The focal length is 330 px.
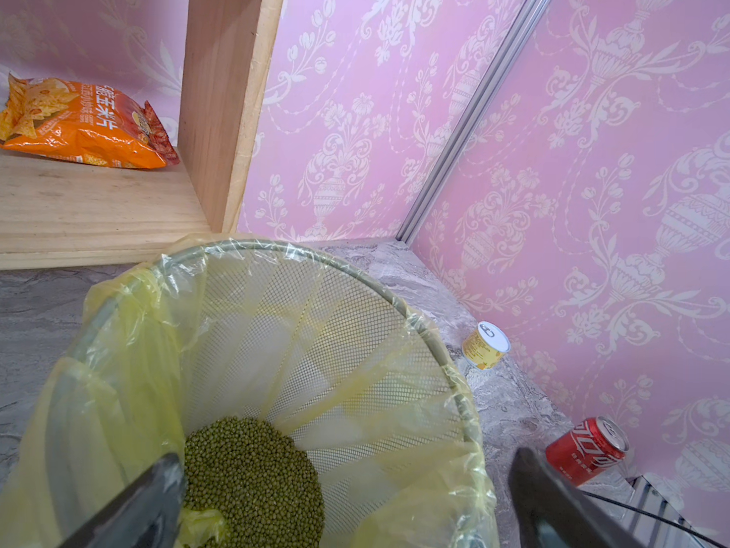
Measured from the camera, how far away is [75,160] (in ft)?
1.030

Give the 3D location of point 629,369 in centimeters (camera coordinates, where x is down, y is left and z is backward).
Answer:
(17.6, -51.5, -67.9)

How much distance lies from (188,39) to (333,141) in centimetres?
34.2

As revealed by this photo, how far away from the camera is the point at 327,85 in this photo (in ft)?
1.926

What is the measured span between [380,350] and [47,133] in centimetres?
35.0

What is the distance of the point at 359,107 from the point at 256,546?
25.81 inches

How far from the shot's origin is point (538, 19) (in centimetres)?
73.2

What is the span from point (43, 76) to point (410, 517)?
563mm

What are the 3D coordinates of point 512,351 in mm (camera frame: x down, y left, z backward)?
(180, -361, -843)

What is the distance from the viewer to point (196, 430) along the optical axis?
1.164 feet

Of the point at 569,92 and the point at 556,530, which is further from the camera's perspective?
the point at 569,92

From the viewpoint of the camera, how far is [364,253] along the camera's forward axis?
2.847ft

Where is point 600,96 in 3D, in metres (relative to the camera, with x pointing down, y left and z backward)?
(-0.321, -0.453, -0.671)

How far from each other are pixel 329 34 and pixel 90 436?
0.586m

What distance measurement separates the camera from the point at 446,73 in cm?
72.7

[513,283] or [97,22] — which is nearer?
[97,22]

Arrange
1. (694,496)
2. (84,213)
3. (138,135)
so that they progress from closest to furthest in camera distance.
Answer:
(84,213) < (138,135) < (694,496)

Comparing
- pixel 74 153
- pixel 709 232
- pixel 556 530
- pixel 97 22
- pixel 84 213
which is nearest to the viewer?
pixel 556 530

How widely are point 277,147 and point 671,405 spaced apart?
0.848m

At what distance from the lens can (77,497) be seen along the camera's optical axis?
0.387ft

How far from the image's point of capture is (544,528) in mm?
84

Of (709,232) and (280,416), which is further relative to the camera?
(709,232)

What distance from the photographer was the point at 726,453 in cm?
59.5
